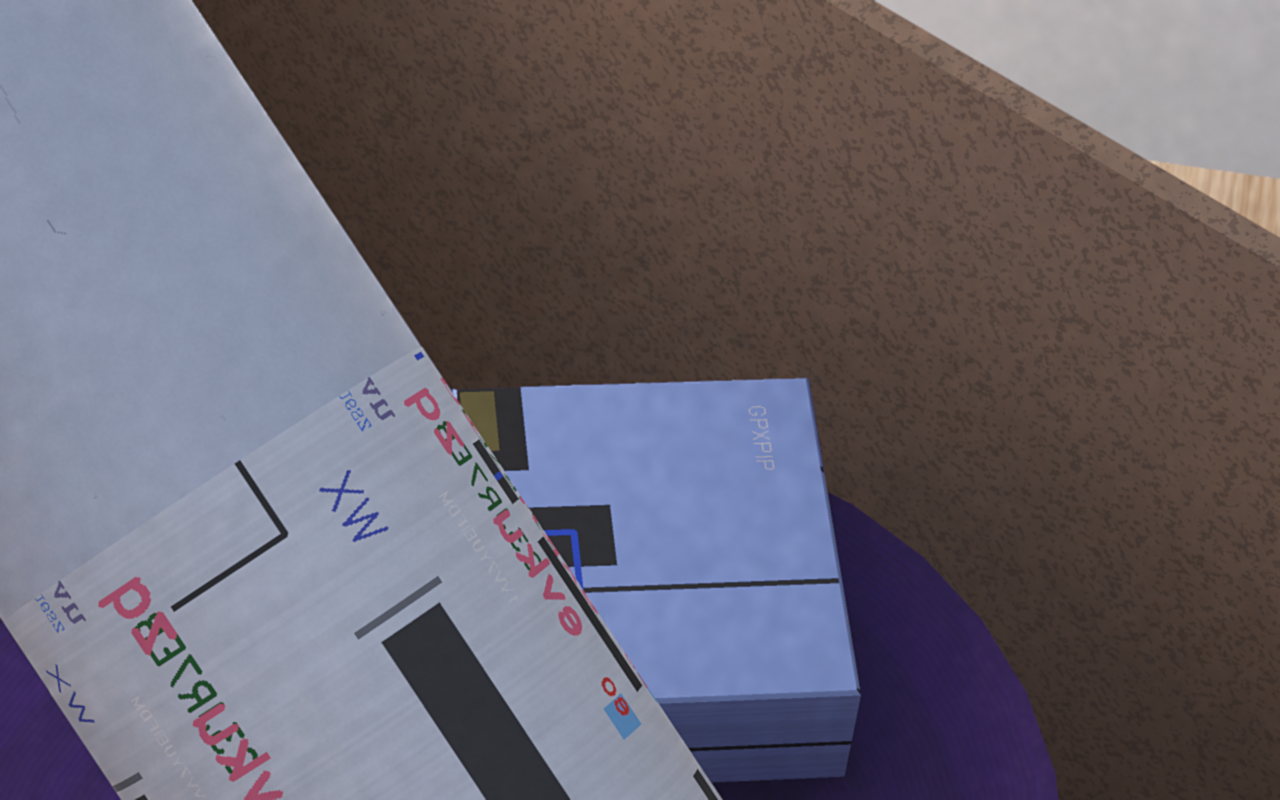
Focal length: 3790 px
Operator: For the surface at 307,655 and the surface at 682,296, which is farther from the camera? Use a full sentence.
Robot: Looking at the surface at 307,655 and the surface at 682,296, the one further back is the surface at 682,296.
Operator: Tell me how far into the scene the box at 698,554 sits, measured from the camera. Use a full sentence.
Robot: The box at 698,554 lies at roughly 76.9 cm from the camera.
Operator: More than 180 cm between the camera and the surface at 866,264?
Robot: Nope.
